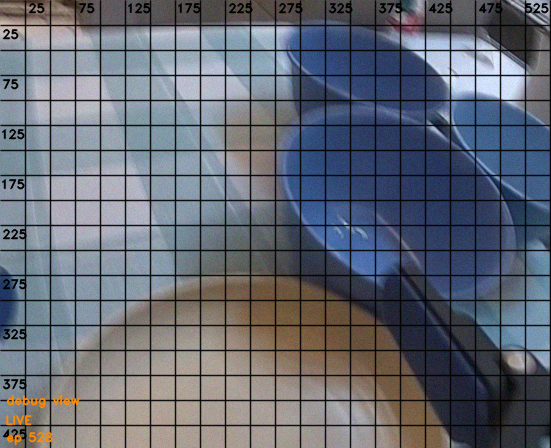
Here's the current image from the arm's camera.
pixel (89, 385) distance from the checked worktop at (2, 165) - 20.9 centimetres
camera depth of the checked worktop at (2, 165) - 30.5 centimetres
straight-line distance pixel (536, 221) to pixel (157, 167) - 31.4 centimetres
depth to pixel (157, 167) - 35.1 centimetres
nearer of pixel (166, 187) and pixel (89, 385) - pixel (89, 385)
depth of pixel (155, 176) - 34.4 centimetres
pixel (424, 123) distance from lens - 34.7 centimetres
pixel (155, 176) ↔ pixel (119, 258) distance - 8.7 centimetres
